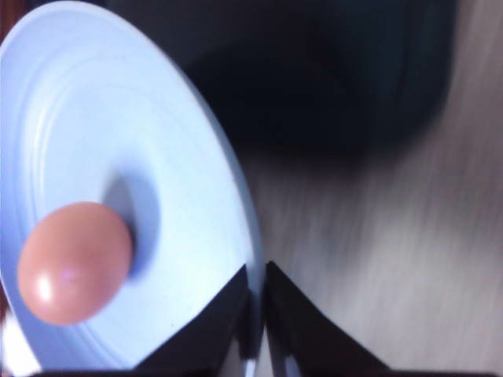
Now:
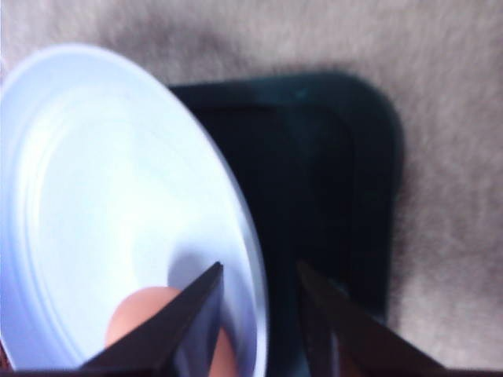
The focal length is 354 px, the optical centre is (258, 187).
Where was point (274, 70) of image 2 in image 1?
out of view
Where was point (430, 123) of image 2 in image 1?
out of view
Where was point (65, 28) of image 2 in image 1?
out of view
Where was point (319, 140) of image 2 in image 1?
out of view
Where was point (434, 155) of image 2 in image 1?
out of view
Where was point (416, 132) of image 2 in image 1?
out of view
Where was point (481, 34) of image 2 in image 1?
out of view
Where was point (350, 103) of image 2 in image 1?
out of view
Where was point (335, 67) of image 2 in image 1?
out of view
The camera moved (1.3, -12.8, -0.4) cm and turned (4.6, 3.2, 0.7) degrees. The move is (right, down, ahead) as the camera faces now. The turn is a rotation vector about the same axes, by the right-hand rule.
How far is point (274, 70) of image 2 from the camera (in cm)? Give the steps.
Same point in image 1: out of view, so can't triangulate
Estimated depth ≈ 12.7 cm
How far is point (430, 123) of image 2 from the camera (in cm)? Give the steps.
Same point in image 1: out of view, so can't triangulate
Estimated depth ≈ 10.4 cm
